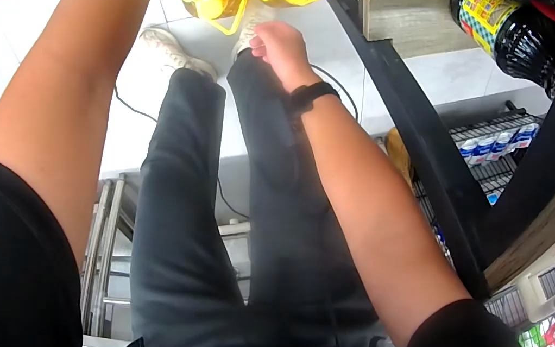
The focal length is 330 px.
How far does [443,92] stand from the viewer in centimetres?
118.0

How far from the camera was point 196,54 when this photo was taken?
0.997 metres

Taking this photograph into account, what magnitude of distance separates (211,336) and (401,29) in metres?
0.516

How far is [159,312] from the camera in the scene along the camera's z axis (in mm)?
435

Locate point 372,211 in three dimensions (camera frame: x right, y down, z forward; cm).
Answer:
(9.7, 4.2, 33.3)

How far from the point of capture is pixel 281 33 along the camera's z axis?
0.448 meters

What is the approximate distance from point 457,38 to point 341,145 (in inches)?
12.07

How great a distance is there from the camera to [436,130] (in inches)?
12.99

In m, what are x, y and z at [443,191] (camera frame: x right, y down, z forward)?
(0.159, 0.023, 0.293)

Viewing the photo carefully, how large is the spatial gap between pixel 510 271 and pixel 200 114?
701 mm

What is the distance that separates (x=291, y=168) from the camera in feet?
1.532

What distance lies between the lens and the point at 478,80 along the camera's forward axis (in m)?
1.217

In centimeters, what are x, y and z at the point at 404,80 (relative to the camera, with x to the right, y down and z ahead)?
(16.3, -11.3, 39.1)

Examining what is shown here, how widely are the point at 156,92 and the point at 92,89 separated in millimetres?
844

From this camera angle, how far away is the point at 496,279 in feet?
0.701

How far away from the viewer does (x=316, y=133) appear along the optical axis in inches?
15.69
